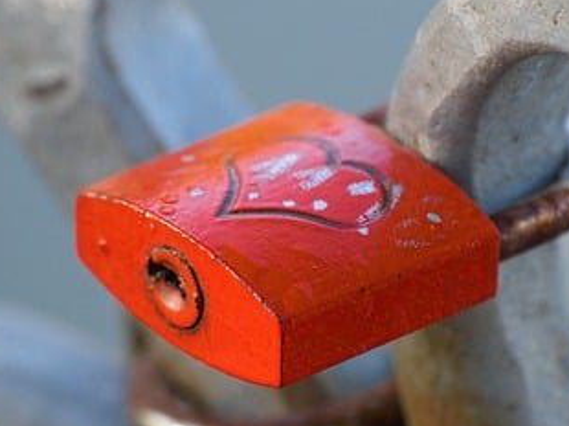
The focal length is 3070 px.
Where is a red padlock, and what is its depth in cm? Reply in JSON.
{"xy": [289, 243], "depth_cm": 33.4}
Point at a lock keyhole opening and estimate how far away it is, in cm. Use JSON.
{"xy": [173, 289], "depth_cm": 34.4}
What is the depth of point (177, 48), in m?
0.441
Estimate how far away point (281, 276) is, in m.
0.330
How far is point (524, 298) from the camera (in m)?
0.368
